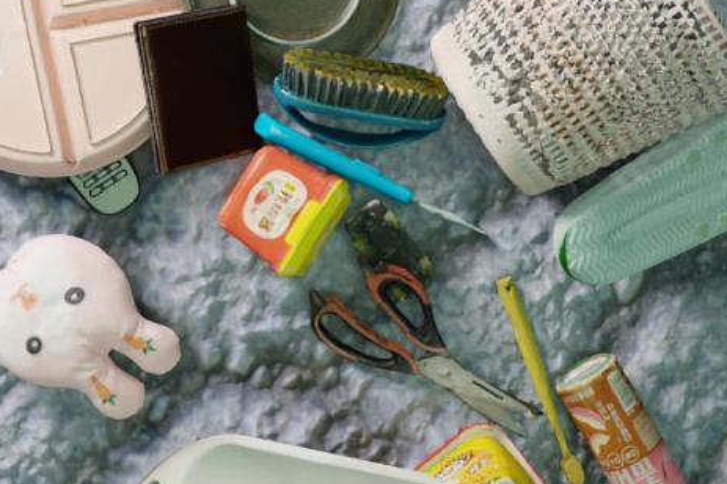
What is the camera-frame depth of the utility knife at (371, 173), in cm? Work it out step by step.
Opposite edges: (254, 121), (489, 237)
Physical span across the line of sight ≈ 21.4 cm
Span in the image = √((489 - 254)² + (237 - 121)²) = 262 px
Focal length ≈ 1440 px
Distance = focal length × physical span / span in the image = 1440 × 21.4 / 262 = 117.6 cm
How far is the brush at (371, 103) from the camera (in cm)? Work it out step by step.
Opposite edges: (273, 87), (446, 115)
Physical span across the line of sight ≈ 14.2 cm
Span in the image = √((446 - 273)² + (115 - 87)²) = 175 px
Distance = focal length × physical span / span in the image = 1440 × 14.2 / 175 = 116.8 cm
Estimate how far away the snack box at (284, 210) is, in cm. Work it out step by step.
Opposite edges: (338, 176), (275, 272)
Physical span across the line of sight ≈ 9.2 cm
Span in the image = √((338 - 275)² + (272 - 176)²) = 115 px
Distance = focal length × physical span / span in the image = 1440 × 9.2 / 115 = 115.2 cm
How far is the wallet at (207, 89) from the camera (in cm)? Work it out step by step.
Opposite edges: (188, 11), (212, 162)
Physical span across the line of sight ≈ 12.1 cm
Span in the image = √((212 - 188)² + (162 - 11)²) = 153 px
Distance = focal length × physical span / span in the image = 1440 × 12.1 / 153 = 113.9 cm
